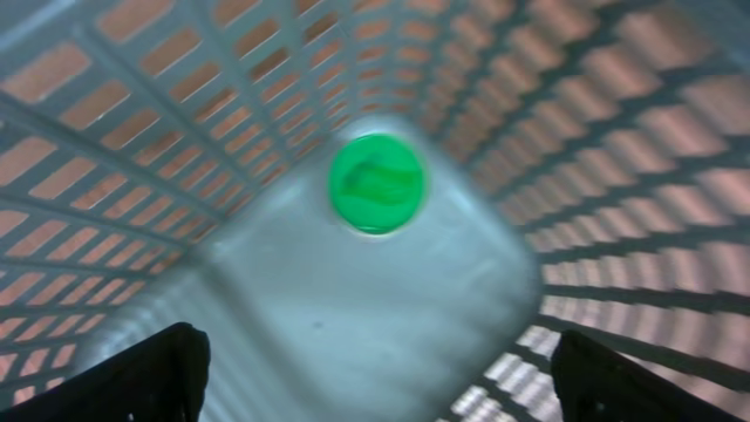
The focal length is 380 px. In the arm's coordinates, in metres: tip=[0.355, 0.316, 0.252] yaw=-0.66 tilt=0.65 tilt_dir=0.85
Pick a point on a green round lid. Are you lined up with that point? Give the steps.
Green round lid: pixel (376, 176)
Going straight down, the gripper lands at: (361, 303)
Offset right in the picture ≈ 0.008 m
Offset up in the picture ≈ 0.088 m
Picture right, in the arm's axes = (cos(yaw), sin(yaw)) = (cos(-0.66), sin(-0.66)) = (0.790, -0.613)
Picture up, in the arm's axes = (-sin(yaw), cos(yaw)) = (0.613, 0.790)
Move = offset right × picture right + offset up × picture up = 0.008 × (0.790, -0.613) + 0.088 × (0.613, 0.790) = (0.060, 0.065) m
Goal = tip + move = (0.355, 0.316) + (0.060, 0.065) = (0.415, 0.381) m
Length of the move = √(0.060² + 0.065²) = 0.088 m
Lined up (within 0.02 m)? 0.088 ≥ 0.02, so no
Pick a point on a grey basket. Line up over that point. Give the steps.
Grey basket: pixel (176, 99)
Going straight down, the gripper lands at: (361, 303)
Offset right in the picture ≈ -0.095 m
Offset up in the picture ≈ 0.103 m
Picture right, in the arm's axes = (cos(yaw), sin(yaw)) = (cos(-0.66), sin(-0.66)) = (0.790, -0.613)
Picture up, in the arm's axes = (-sin(yaw), cos(yaw)) = (0.613, 0.790)
Move = offset right × picture right + offset up × picture up = -0.095 × (0.790, -0.613) + 0.103 × (0.613, 0.790) = (-0.012, 0.140) m
Goal = tip + move = (0.355, 0.316) + (-0.012, 0.140) = (0.343, 0.456) m
Length of the move = √((-0.012)² + 0.140²) = 0.141 m
Lined up already (within 0.02 m)? 0.141 ≥ 0.02, so no
